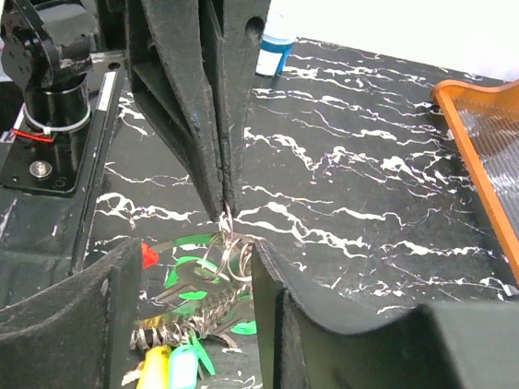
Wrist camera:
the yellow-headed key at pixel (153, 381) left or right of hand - left
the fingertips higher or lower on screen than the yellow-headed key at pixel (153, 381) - higher
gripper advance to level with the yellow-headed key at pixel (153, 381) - 0.5 cm
